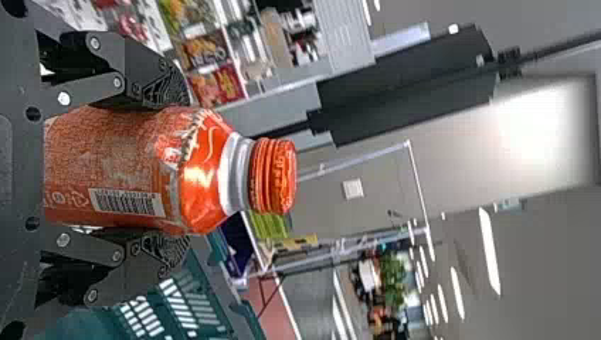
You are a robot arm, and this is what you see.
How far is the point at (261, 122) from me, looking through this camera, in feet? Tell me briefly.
About 7.0 feet from the camera.

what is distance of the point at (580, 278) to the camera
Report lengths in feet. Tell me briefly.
Around 7.7 feet.

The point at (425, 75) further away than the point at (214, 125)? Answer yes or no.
Yes

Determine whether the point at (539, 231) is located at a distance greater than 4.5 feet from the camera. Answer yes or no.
Yes

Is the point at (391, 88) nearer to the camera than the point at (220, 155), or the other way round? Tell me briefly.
The point at (220, 155), it seems.

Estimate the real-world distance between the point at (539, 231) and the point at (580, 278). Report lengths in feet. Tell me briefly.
roughly 1.7 feet

